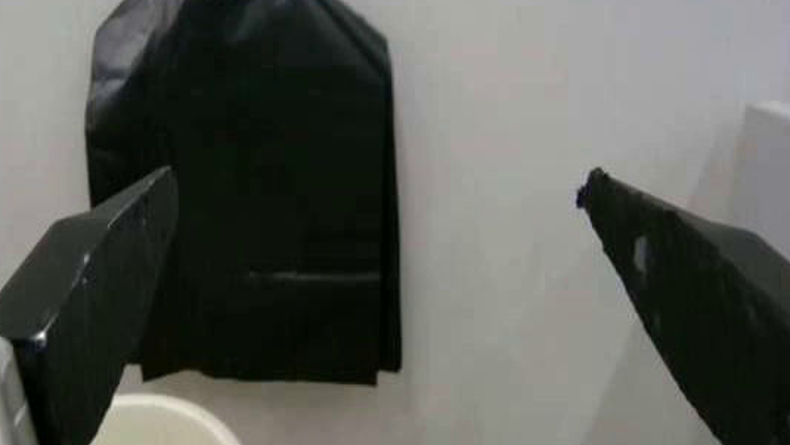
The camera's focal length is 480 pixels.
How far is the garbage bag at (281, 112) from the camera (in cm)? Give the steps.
Real size ≈ 31.1 cm
Endpoints: (86, 122), (392, 107)
Apparent size = sqrt((392 - 86)^2 + (122 - 107)^2) = 306 px
Distance = focal length * real size / apparent size = 480 * 31.1 / 306 = 48.8 cm
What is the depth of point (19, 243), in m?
0.583
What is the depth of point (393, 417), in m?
0.590
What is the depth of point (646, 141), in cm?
48.6
